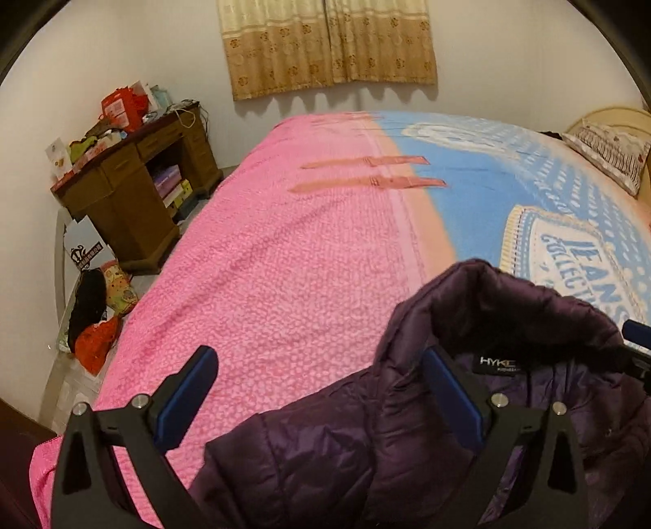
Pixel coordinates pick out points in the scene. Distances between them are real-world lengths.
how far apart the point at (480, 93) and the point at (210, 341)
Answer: approximately 217.5 centimetres
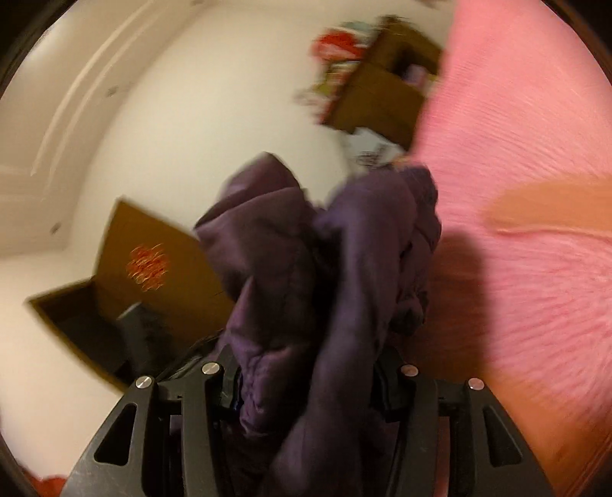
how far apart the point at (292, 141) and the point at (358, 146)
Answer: approximately 47.7 centimetres
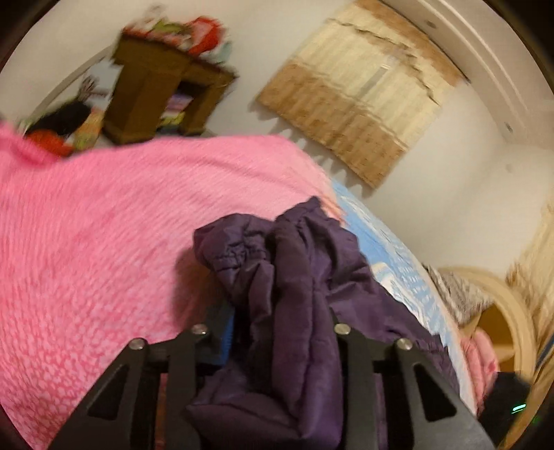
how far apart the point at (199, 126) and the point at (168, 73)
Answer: approximately 92.1 centimetres
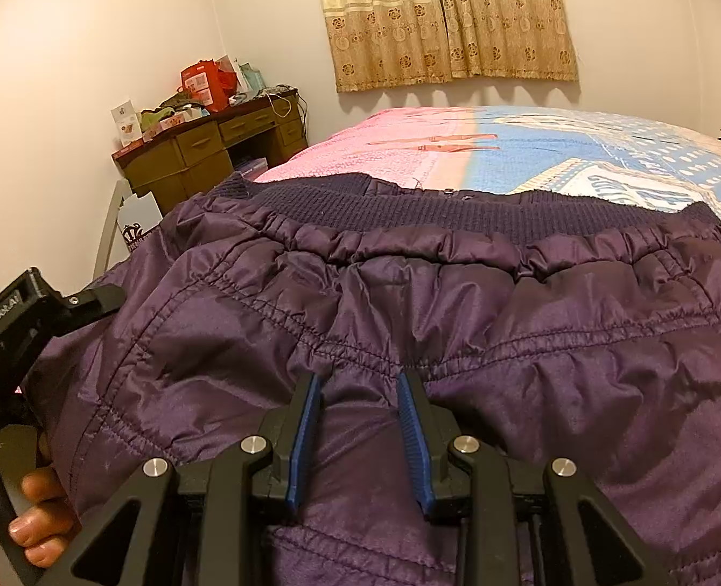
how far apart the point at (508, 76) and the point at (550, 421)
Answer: approximately 195.0 centimetres
